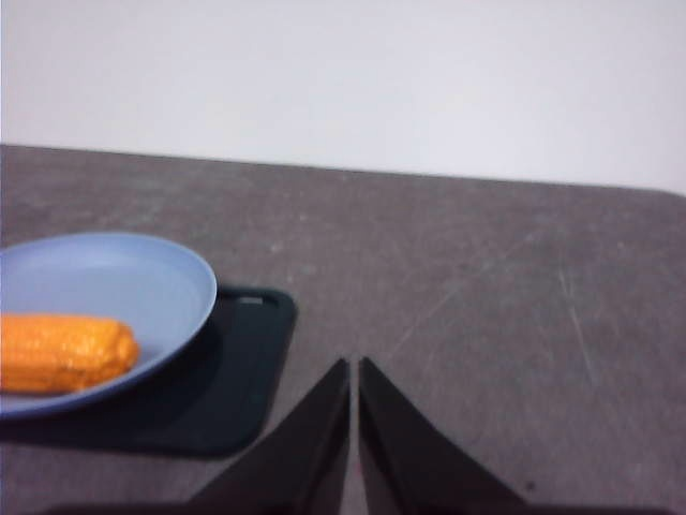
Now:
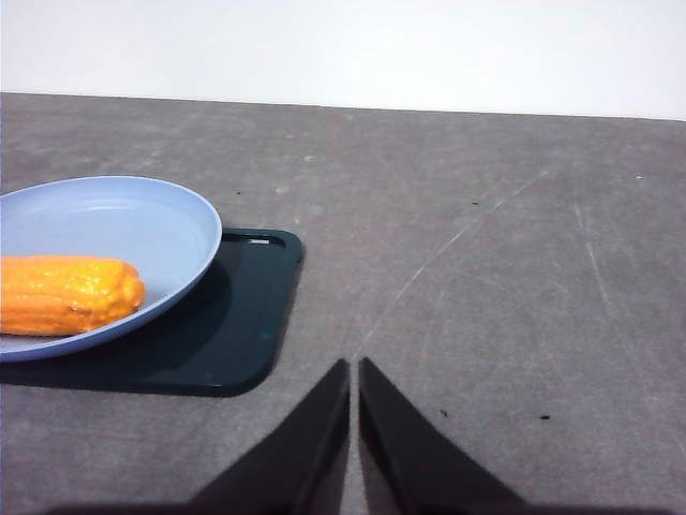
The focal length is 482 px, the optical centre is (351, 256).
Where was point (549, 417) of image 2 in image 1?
[534, 486]
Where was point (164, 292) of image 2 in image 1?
[157, 352]
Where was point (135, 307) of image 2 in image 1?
[128, 367]
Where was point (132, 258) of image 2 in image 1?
[127, 315]
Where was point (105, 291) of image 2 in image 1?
[100, 351]
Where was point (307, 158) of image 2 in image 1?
[302, 217]
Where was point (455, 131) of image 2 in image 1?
[444, 194]
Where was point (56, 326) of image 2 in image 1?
[49, 385]
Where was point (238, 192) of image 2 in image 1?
[233, 250]
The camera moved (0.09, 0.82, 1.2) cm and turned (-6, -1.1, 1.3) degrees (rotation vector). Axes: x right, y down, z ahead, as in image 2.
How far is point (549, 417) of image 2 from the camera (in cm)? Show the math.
In image 1: (534, 486)
Lens distortion: small
With the camera's turn undone = (534, 486) rotated by (6, 1.1, -1.3) degrees = (541, 424)
Shift in x = 541 - 549 = -8 px, too small to triangulate
Estimated depth ~ 25.8 cm
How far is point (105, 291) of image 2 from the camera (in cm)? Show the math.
In image 1: (100, 351)
Lens distortion: small
With the camera's turn undone = (100, 351) rotated by (6, 1.1, -1.3) degrees = (117, 304)
Shift in y = 304 - 291 = 13 px
Pixels from centre = 304 - 256 = 48 px
Depth = (focal length * move down - pixels from centre * move ahead) / shift = (482 * 0.82 - 48 * 1.2) / 13 = (395.24 - 57.6) / 13 = 337.64 / 13 = 26.0 cm
